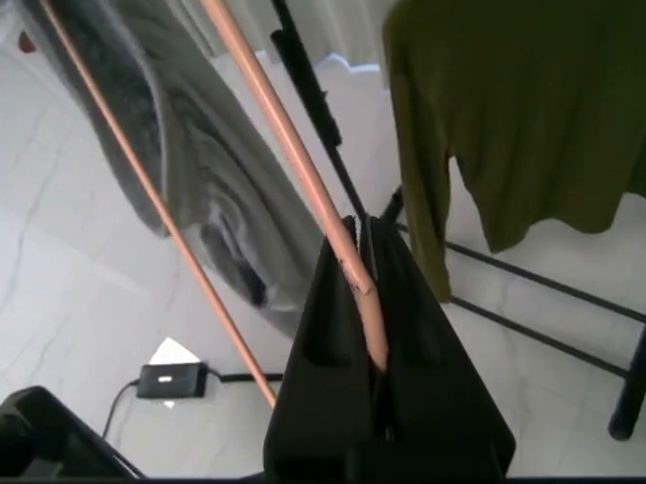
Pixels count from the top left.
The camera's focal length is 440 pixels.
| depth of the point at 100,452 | 47 cm |
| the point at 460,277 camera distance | 120 cm |
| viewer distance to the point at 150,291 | 148 cm |
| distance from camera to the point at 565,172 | 61 cm |
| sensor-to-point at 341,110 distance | 162 cm |
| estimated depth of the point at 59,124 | 210 cm |
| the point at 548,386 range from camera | 102 cm |
